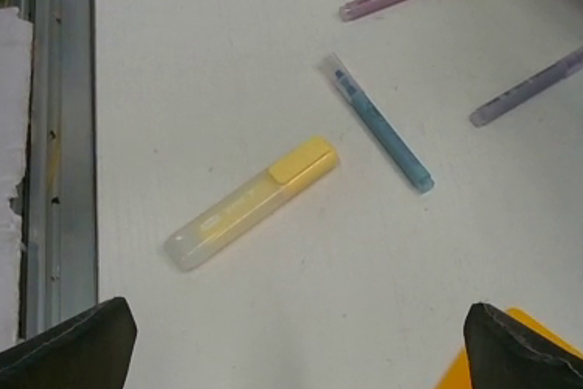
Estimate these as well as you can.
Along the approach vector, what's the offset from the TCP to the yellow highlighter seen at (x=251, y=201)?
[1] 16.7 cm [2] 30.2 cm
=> 1
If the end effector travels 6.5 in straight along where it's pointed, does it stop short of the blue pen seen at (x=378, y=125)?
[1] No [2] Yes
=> 2
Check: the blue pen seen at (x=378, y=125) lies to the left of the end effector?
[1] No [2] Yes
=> 1
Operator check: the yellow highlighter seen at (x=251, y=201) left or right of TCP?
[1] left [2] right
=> 1
